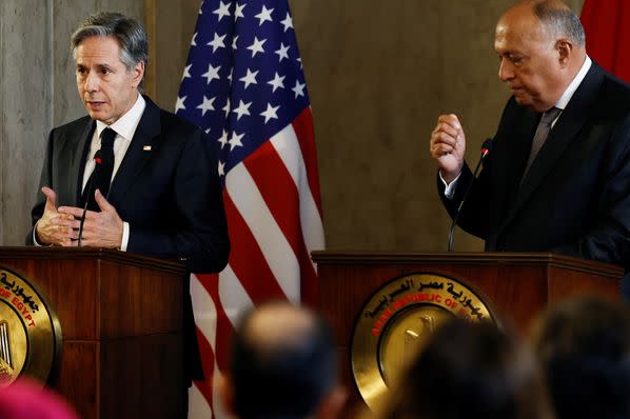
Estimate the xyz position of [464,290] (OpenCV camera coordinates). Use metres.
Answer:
(0.44, 0.24, 8.53)

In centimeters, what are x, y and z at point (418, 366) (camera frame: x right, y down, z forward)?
(15, 23, 432)

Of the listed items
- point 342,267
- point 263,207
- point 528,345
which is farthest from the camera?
point 263,207

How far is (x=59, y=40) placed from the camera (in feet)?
48.3

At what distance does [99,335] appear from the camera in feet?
29.0

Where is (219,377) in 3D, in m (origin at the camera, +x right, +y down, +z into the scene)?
(-0.45, 0.79, 13.66)

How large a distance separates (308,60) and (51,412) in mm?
12561

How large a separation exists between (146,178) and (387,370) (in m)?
2.23

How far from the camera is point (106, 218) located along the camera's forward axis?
10.0m

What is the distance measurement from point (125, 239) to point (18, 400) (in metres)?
6.73

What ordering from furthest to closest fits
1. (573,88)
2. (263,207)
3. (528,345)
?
1. (263,207)
2. (573,88)
3. (528,345)

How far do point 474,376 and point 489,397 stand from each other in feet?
0.13

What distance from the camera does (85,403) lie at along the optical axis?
884 centimetres

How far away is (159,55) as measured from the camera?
50.1 ft

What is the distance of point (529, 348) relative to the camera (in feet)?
15.0

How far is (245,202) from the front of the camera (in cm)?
1363

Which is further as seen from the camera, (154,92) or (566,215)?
(154,92)

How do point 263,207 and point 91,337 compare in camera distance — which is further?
point 263,207

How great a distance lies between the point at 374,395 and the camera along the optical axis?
8.59m

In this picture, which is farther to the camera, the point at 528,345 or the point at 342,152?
the point at 342,152

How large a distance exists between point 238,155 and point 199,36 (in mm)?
683

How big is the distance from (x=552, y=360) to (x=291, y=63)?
9.27 meters

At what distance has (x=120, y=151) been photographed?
10.8 metres
